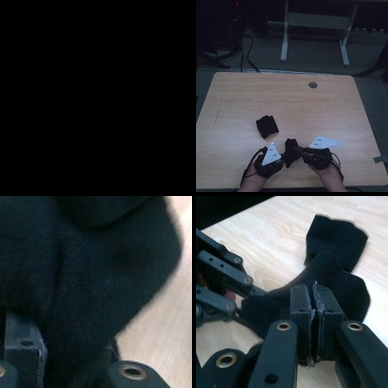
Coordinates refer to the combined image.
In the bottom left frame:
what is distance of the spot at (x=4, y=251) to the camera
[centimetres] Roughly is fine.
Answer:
9 cm.
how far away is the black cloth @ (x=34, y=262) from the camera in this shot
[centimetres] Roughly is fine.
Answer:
9 cm.
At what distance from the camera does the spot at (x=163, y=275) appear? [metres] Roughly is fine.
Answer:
0.10 m.
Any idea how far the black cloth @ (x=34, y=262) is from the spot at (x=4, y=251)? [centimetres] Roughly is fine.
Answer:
1 cm.
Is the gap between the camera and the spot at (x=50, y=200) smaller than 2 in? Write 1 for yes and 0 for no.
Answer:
0
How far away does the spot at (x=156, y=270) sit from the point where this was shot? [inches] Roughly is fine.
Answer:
4 in.
